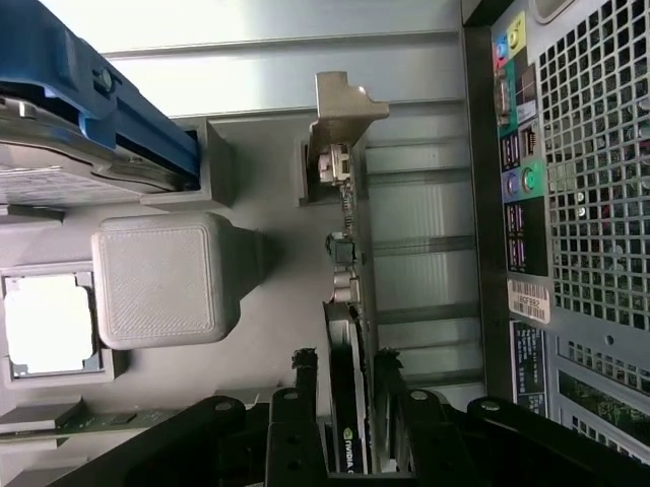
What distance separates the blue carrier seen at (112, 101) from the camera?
Approximately 10.1 cm.
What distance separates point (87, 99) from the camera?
Approximately 8.8 cm.
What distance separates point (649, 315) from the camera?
Approximately 12.7 cm.
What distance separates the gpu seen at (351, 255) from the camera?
Approximately 15.2 cm.
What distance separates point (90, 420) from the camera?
Approximately 21.4 cm.
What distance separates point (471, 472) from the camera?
Approximately 7.1 cm.
